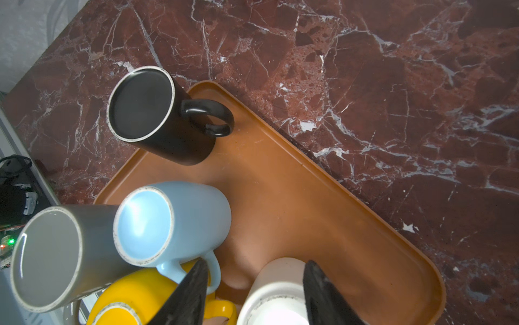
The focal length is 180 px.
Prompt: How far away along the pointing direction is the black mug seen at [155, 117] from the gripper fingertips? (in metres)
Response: 0.117 meters.

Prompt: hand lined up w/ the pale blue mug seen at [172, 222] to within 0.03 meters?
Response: No.

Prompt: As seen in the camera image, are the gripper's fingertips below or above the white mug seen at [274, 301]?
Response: Above.

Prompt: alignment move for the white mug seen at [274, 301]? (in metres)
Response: 0.018 meters right / 0.061 meters down.

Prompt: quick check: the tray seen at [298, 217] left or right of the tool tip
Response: Right.

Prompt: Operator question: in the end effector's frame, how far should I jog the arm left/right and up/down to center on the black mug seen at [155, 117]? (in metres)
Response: 0.092 meters left / 0.045 meters up.

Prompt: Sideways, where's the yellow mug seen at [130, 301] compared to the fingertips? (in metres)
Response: 0.094 meters left.

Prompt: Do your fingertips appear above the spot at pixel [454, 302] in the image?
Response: Yes.

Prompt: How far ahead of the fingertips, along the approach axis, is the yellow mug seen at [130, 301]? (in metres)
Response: 0.022 meters.

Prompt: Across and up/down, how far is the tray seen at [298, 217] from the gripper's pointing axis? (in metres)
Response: 0.058 meters right / 0.068 meters down.

